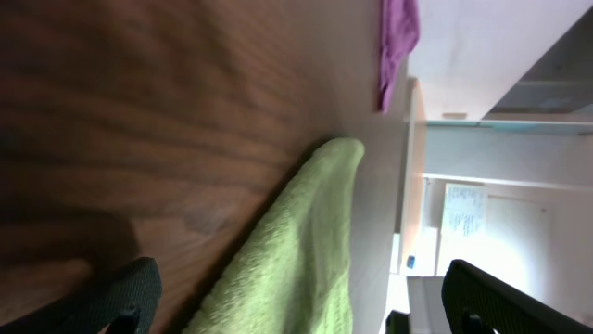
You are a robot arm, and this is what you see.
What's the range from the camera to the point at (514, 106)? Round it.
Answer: Looks like 195 centimetres.
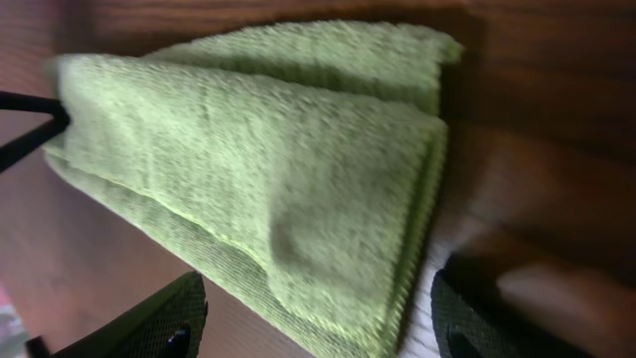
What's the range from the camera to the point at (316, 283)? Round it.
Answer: Looks like 10 centimetres.
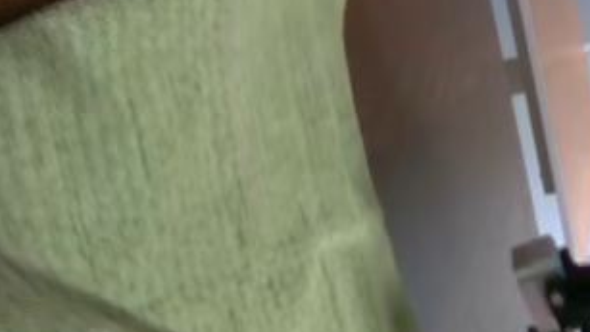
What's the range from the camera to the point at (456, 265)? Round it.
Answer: Looks like 50 centimetres.
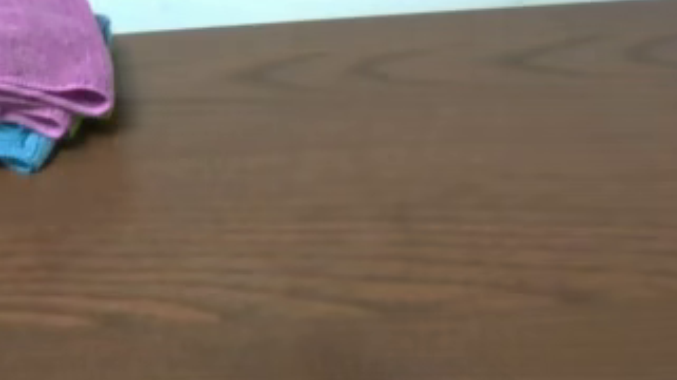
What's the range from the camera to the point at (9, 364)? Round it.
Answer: Looks like 30 centimetres.
